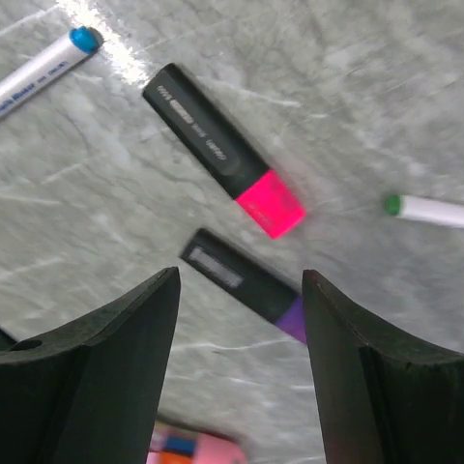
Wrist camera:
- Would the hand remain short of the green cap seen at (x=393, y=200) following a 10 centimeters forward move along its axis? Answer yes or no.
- No.
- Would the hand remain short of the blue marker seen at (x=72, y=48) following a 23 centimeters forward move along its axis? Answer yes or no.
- No.
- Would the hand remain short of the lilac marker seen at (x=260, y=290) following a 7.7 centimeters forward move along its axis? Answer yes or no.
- No.
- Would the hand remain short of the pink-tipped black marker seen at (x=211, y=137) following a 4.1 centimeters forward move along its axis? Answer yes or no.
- Yes.
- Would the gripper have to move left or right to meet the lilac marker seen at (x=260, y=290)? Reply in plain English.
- Right!
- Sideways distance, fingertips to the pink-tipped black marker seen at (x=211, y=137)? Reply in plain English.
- It comes to 1.6 centimeters left.
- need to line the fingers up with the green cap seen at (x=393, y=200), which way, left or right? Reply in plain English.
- My answer: right.
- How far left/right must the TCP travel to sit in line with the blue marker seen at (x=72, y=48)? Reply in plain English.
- Close to 8.5 centimeters left.
